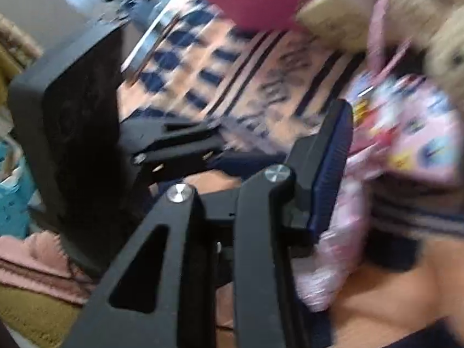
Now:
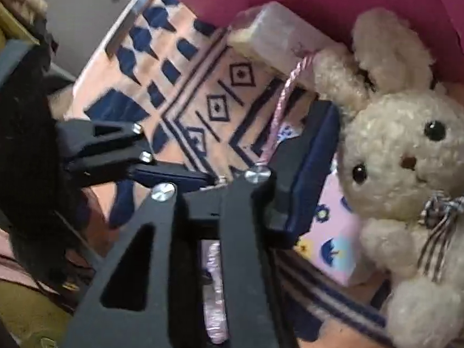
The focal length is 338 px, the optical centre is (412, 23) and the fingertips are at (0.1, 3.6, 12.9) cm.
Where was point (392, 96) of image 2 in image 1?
out of view
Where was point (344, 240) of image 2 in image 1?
[444, 135]
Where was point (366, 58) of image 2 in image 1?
out of view
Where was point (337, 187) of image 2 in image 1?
[429, 91]
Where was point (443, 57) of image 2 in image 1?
out of view
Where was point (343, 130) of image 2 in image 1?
[430, 41]
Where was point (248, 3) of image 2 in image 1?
out of view
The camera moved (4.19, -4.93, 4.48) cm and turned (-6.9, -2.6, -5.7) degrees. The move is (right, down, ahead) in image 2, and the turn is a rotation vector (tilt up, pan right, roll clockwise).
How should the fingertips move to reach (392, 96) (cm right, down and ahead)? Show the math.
In image 1: out of view, so can't triangulate
Depth ≈ 11.1 cm
Right of the camera = (x - centre x) · depth / focal length = (392 - 412) · 11.1 / 338 = -0.7 cm
Down from the camera = (y - centre y) · depth / focal length = (96 - 23) · 11.1 / 338 = 2.4 cm
Offset = (right, down, depth) - fingertips = (-0.7, 2.4, 11.1) - (0.1, 3.6, 12.9) = (-0.8, -1.2, -1.8) cm
Is that point where the fingertips would close? maybe
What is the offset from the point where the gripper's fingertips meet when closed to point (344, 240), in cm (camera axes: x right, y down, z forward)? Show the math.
In image 1: (444, 135)
Lens distortion: too large to triangulate
Depth ≈ 11.1 cm
Right of the camera ≈ -2.7 cm
Down from the camera ≈ 8.5 cm
Offset = (right, down, depth) - fingertips = (-2.7, 8.5, 11.1) - (0.1, 3.6, 12.9) = (-2.8, 4.9, -1.8) cm
Is that point where the fingertips would close? no
